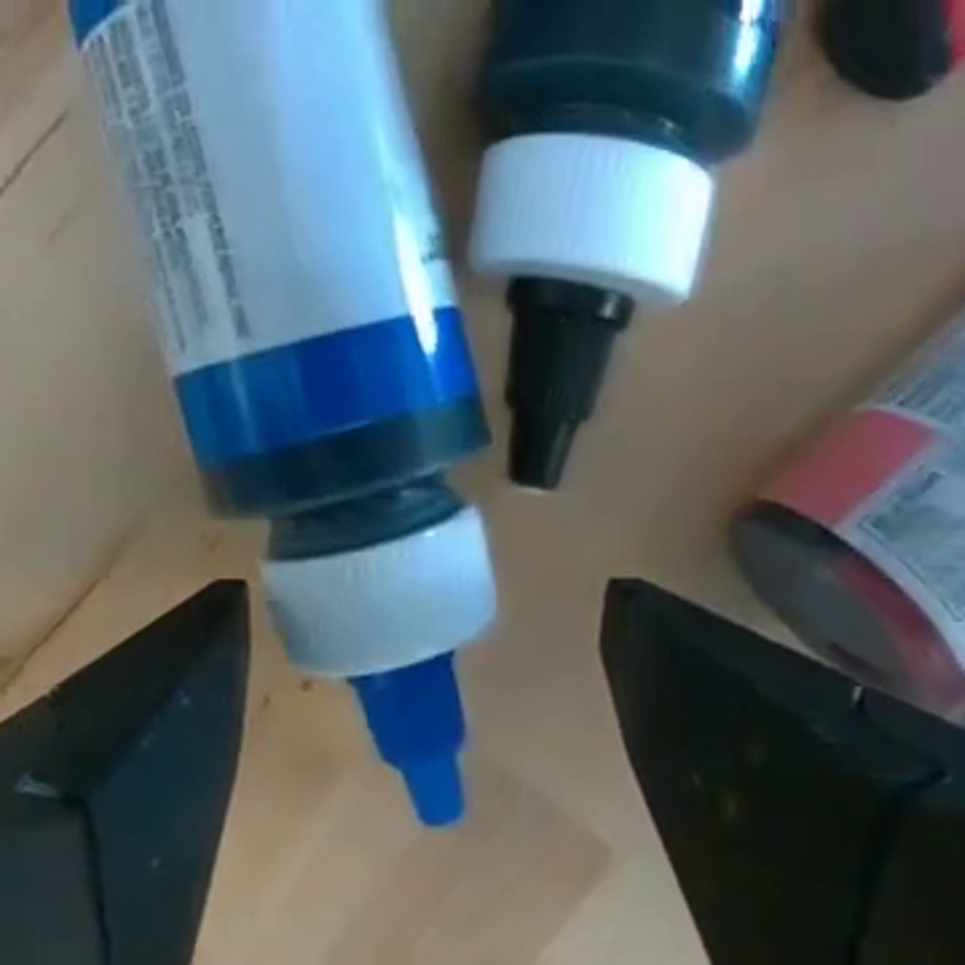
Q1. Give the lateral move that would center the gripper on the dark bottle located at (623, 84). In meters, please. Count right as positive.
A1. 0.018

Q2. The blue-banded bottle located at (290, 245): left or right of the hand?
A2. left

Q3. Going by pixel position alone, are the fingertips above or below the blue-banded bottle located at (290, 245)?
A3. below

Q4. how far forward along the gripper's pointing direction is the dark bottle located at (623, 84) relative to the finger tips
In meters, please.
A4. 0.011

